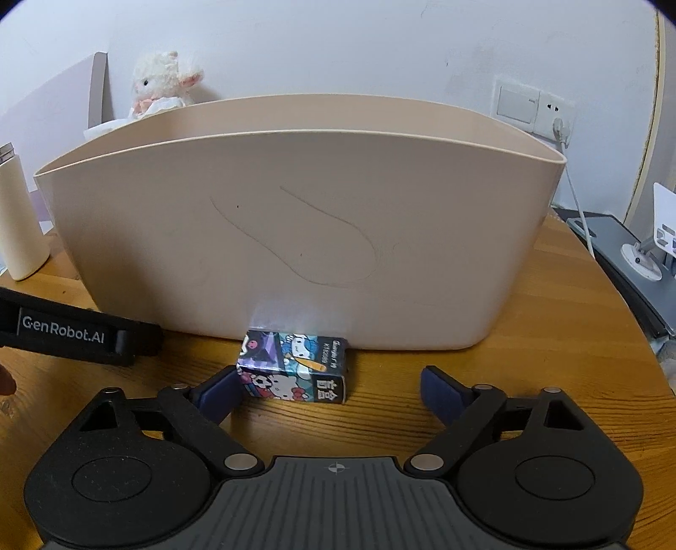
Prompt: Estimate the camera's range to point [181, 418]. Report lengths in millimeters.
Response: Close to 71mm.

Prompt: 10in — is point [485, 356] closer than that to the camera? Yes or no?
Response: yes

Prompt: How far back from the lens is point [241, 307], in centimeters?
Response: It's roughly 14.2cm from the lens.

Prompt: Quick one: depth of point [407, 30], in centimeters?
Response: It's 36.5cm away.

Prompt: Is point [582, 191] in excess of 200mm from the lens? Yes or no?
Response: yes

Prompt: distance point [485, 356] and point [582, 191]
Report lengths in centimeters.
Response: Best guess: 57.6cm.

